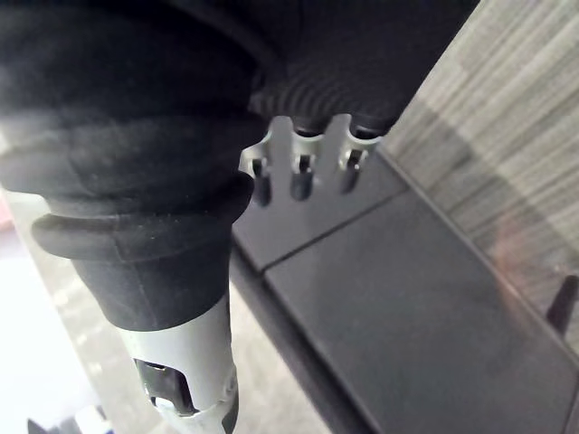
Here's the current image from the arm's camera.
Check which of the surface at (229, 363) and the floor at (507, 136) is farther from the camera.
The floor at (507, 136)
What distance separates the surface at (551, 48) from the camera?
0.419 m
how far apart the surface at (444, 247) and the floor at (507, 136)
0.324 m
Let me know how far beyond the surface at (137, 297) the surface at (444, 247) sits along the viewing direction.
0.319 m
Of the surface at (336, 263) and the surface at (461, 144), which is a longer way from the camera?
The surface at (461, 144)
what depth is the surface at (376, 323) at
0.298 m
